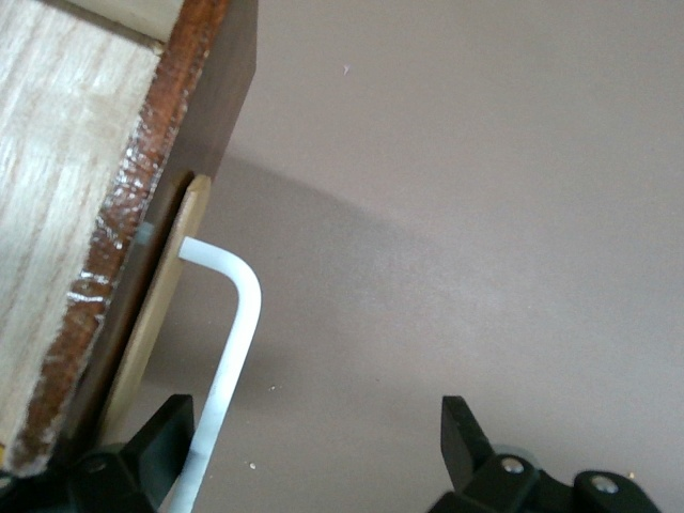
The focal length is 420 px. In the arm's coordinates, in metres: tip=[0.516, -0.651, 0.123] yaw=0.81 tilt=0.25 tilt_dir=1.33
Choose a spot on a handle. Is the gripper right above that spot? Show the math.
Handle: pixel (230, 354)
Going straight down, the gripper lands at: (290, 357)
Error right in the image ≈ -0.032 m
Error up in the image ≈ 0.031 m
Image right, in the arm's axes = (cos(yaw), sin(yaw)) = (cos(0.81), sin(0.81)) = (0.689, 0.724)
Image up, in the arm's axes = (-sin(yaw), cos(yaw)) = (-0.724, 0.689)
Move = error right × image right + error up × image up = -0.032 × (0.689, 0.724) + 0.031 × (-0.724, 0.689) = (-0.044, -0.002) m
New position = tip + move = (0.516, -0.651) + (-0.044, -0.002) = (0.472, -0.653) m
Distance to move = √((-0.044)² + (-0.002)²) = 0.044 m
Lined up (within 0.02 m)? 0.044 ≥ 0.02, so no
